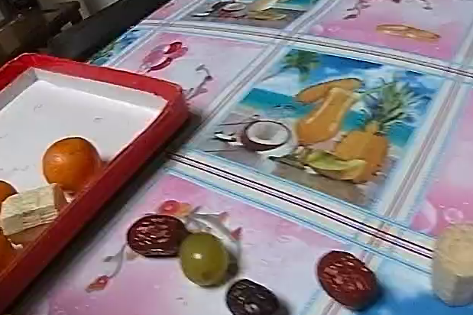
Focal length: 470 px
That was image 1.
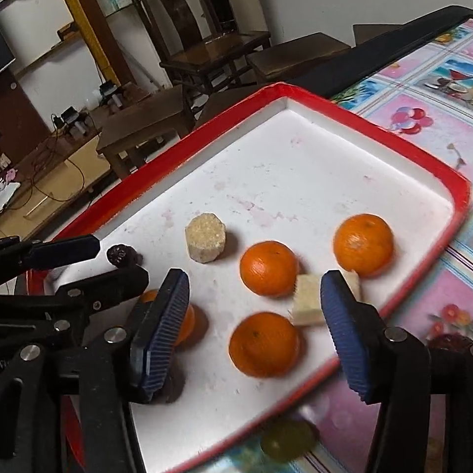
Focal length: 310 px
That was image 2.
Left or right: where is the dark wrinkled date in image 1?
Right.

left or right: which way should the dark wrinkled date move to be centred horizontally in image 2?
Right.

